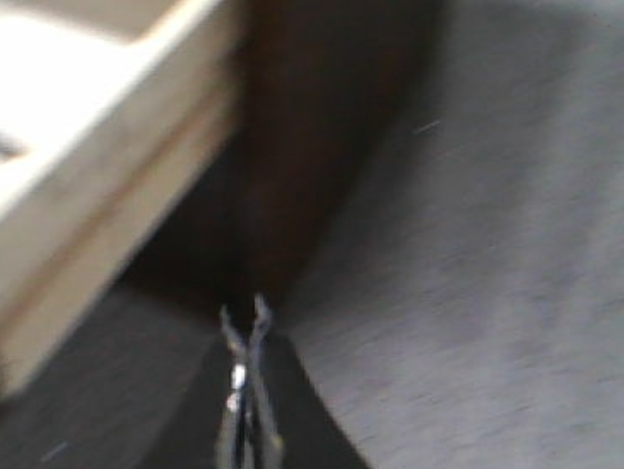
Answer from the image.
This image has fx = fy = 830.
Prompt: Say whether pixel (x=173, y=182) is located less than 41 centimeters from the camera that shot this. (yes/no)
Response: Yes

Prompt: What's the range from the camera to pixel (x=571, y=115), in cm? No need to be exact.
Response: 50 centimeters

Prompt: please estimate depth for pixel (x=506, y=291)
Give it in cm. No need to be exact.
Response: 40 centimeters

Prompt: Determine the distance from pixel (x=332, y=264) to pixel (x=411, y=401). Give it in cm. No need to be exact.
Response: 8 centimeters

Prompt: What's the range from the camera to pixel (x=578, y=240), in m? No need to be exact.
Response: 0.42 meters

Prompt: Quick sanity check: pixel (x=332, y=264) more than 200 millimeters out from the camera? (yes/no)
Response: Yes

